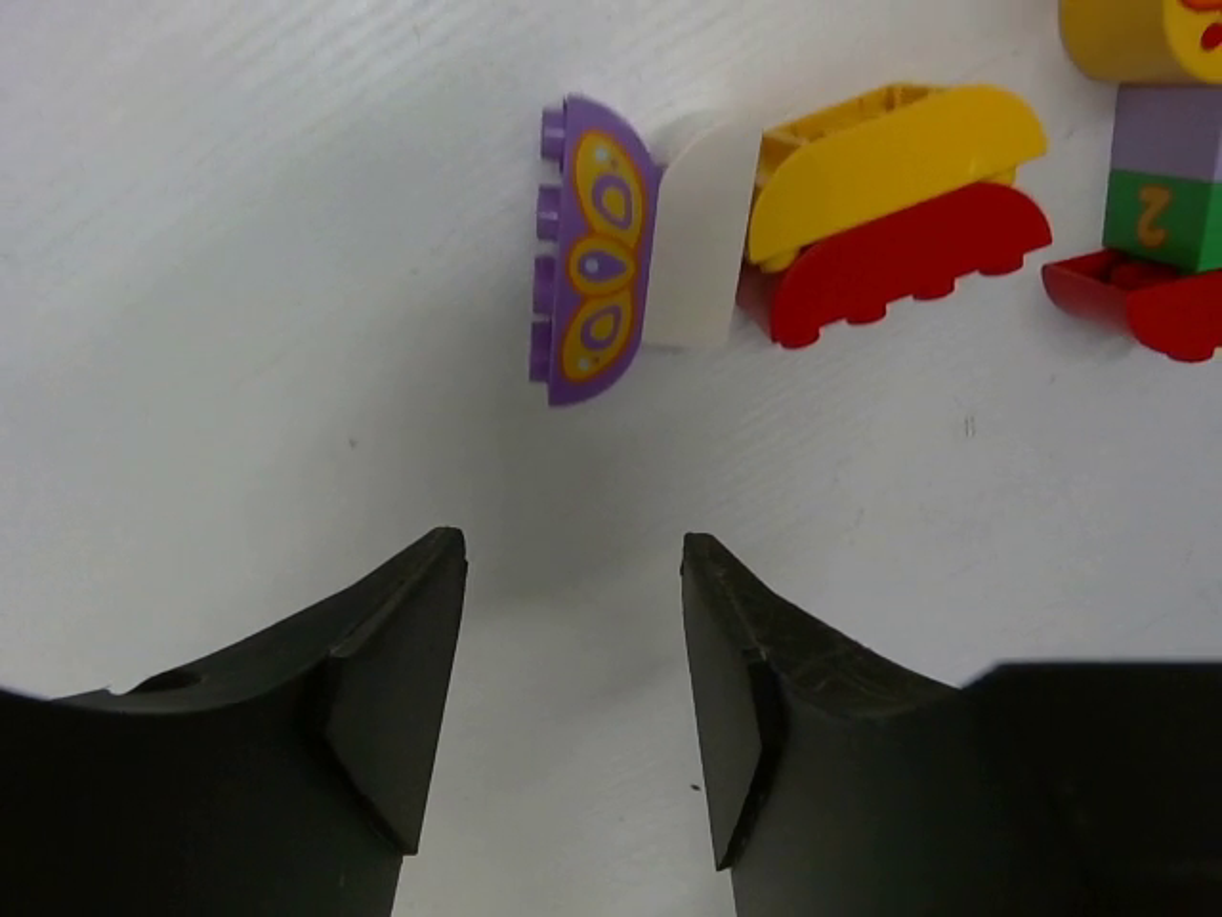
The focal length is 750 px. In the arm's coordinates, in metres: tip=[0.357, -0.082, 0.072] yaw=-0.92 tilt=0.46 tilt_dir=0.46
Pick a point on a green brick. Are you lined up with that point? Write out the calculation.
Green brick: pixel (1165, 218)
Spot straight below the gripper: (557, 433)
Error right in the image ≈ 0.140 m
Error up in the image ≈ 0.058 m
Image right, in the arm's axes = (cos(yaw), sin(yaw)) = (cos(-0.92), sin(-0.92)) = (0.606, -0.796)
Image up, in the arm's axes = (-sin(yaw), cos(yaw)) = (0.796, 0.606)
Move = error right · image right + error up · image up = 0.140 · (0.606, -0.796) + 0.058 · (0.796, 0.606) = (0.131, -0.076) m
Target = tip + move = (0.357, -0.082) + (0.131, -0.076) = (0.488, -0.158) m
Distance to move = √(0.131² + (-0.076)²) = 0.151 m
Lined up (within 0.02 m)? 0.151 ≥ 0.02, so no
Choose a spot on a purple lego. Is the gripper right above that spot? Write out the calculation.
Purple lego: pixel (596, 214)
Spot straight below the gripper: (557, 433)
Error right in the image ≈ 0.007 m
Error up in the image ≈ 0.061 m
Image right, in the arm's axes = (cos(yaw), sin(yaw)) = (cos(-0.92), sin(-0.92)) = (0.606, -0.796)
Image up, in the arm's axes = (-sin(yaw), cos(yaw)) = (0.796, 0.606)
Move = error right · image right + error up · image up = 0.007 · (0.606, -0.796) + 0.061 · (0.796, 0.606) = (0.053, 0.031) m
Target = tip + move = (0.357, -0.082) + (0.053, 0.031) = (0.410, -0.051) m
Distance to move = √(0.053² + 0.031²) = 0.061 m
Lined up (within 0.02 m)? 0.061 ≥ 0.02, so no
